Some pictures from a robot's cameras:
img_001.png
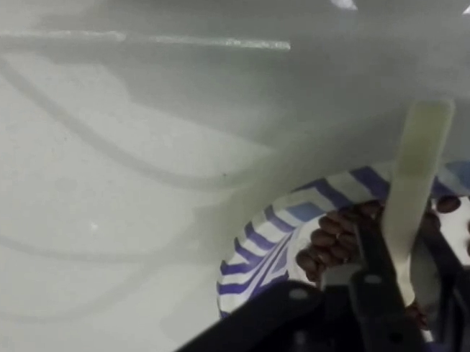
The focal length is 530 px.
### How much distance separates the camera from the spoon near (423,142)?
About 139 mm.

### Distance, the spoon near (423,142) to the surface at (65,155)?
About 135 mm.

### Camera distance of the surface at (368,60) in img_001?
About 159 mm.

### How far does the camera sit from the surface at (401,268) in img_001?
About 150 mm.

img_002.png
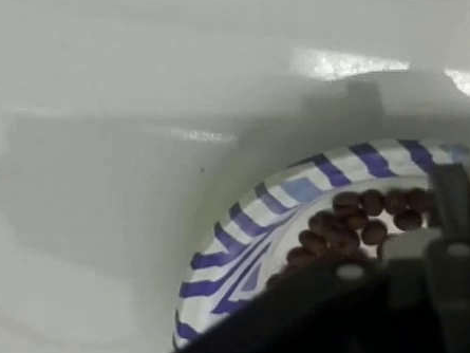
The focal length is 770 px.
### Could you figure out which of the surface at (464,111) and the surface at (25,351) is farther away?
The surface at (25,351).

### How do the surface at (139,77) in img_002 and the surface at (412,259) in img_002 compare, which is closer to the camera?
The surface at (412,259) in img_002.

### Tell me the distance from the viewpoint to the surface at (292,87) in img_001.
About 171 mm.

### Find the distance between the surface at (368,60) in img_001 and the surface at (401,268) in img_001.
About 64 mm.

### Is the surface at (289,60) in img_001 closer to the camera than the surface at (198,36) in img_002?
Yes.

